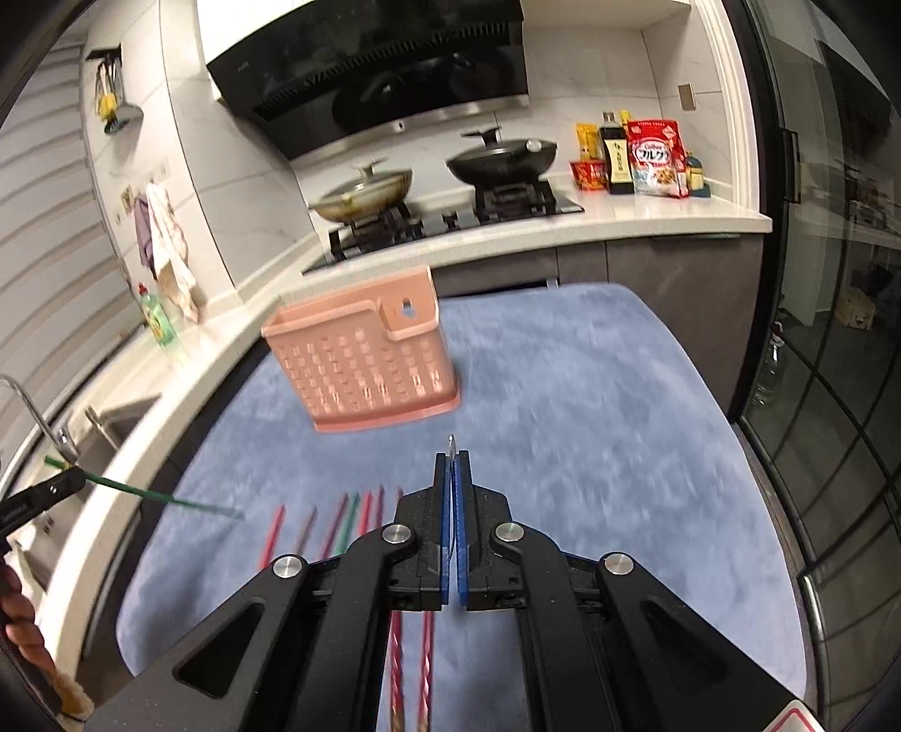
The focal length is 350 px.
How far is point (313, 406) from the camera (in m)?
0.388
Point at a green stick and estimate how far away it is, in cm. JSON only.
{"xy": [348, 527], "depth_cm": 28.9}
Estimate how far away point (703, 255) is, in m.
0.667
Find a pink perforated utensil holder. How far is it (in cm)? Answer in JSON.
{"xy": [361, 354], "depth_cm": 34.1}
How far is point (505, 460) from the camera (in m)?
0.315
